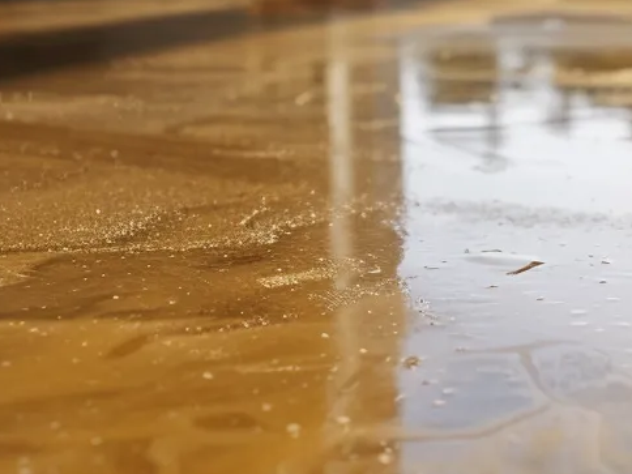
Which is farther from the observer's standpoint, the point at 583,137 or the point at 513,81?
the point at 513,81

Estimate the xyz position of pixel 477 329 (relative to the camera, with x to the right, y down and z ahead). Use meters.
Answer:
(0.02, 0.01, 0.22)

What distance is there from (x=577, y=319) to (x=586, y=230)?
0.21 ft

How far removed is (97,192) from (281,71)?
0.73 feet

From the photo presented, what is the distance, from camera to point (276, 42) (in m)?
0.66

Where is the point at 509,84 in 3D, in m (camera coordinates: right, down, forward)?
(0.06, -0.05, 0.51)

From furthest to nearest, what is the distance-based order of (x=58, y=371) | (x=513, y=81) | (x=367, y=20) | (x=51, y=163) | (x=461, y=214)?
(x=367, y=20)
(x=513, y=81)
(x=51, y=163)
(x=461, y=214)
(x=58, y=371)

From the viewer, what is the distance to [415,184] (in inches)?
13.1

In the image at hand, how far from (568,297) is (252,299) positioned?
5 cm

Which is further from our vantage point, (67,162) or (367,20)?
(367,20)

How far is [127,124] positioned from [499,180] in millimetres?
140

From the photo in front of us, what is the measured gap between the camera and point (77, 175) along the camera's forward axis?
363 millimetres

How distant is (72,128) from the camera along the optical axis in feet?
1.44

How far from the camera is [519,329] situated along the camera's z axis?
215 mm

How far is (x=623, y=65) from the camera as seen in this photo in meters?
0.55

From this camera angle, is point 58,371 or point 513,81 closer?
point 58,371

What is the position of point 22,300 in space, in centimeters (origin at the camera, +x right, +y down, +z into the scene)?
(-4, 1, 25)

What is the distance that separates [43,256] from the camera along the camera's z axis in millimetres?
278

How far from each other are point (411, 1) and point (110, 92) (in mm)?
371

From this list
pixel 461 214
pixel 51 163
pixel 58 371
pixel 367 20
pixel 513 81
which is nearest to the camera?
pixel 58 371

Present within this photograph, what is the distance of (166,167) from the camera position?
37 cm

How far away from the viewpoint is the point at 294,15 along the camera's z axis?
2.60 ft

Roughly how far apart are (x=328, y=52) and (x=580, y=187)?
30 cm
